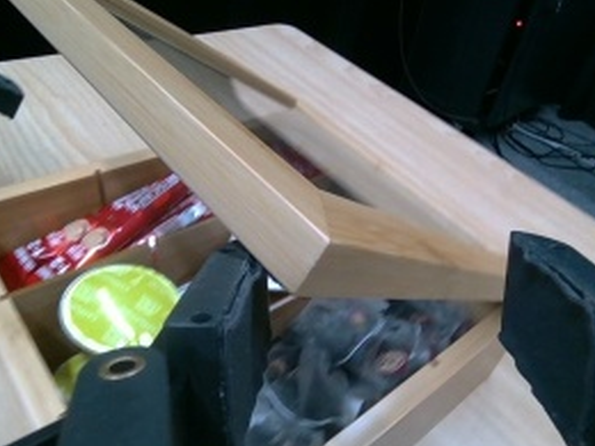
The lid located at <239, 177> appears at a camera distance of 9.3 cm.
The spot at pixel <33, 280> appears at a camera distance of 28.1 cm.
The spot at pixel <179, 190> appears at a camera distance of 30.8 cm.
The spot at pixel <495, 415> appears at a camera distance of 29.0 cm.
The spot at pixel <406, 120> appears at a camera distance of 54.9 cm.
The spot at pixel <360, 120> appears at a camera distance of 53.6 cm.
